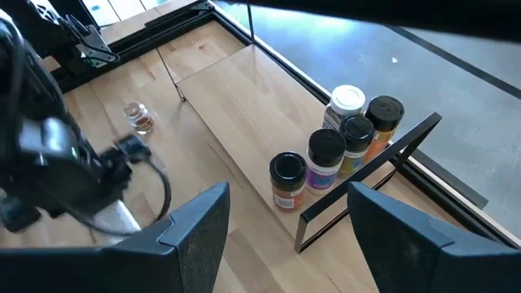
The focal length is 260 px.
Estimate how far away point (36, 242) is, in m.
0.44
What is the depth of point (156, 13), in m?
0.77
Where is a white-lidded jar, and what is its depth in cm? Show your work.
Pixel: (344, 106)
Edges: (329, 103), (359, 113)
Size in pixels = sqrt((359 - 329)^2 + (113 - 103)^2) = 32 px
Real size: about 4.2 cm
Depth = focal length * real size / size in pixels = 260 * 4.2 / 32 = 34.1 cm
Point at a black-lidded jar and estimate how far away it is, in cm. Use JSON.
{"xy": [356, 129], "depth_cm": 33.1}
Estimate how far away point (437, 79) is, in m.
1.60
